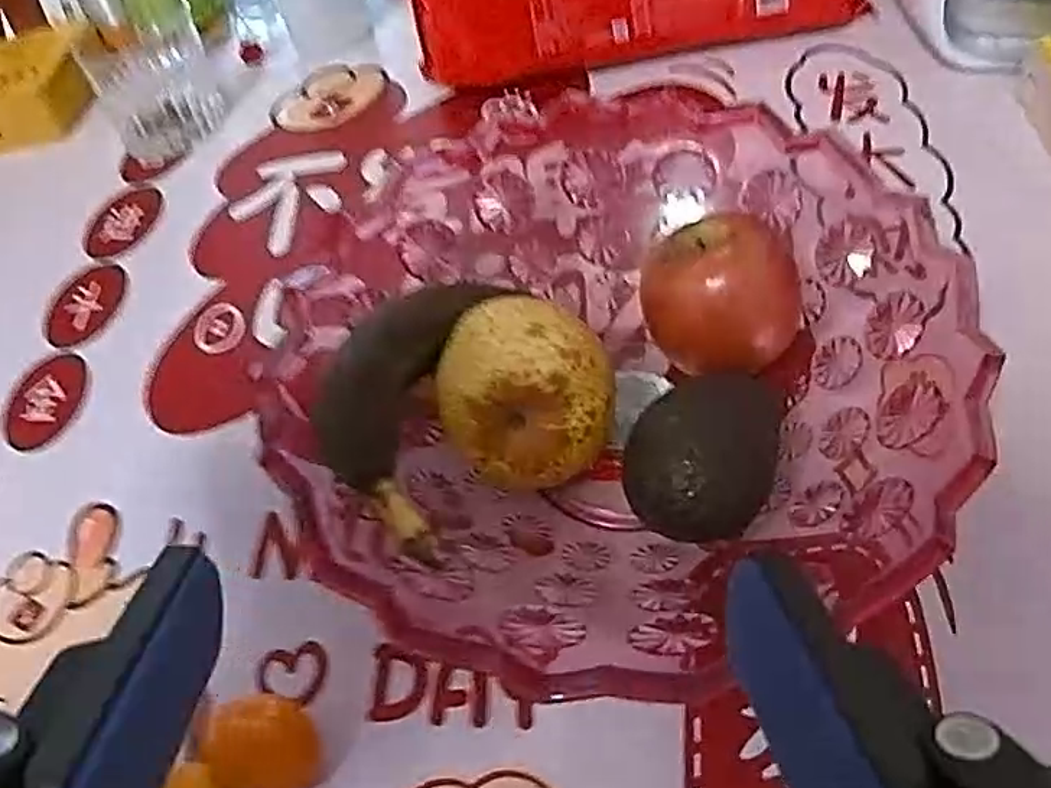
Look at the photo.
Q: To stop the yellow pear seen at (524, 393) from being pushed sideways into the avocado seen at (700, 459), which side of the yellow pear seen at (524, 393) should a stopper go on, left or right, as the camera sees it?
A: Right
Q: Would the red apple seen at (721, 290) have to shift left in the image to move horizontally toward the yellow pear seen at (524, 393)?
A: Yes
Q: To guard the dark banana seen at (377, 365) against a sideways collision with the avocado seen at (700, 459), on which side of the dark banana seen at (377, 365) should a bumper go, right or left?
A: Right
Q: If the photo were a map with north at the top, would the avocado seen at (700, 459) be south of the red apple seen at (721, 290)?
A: Yes
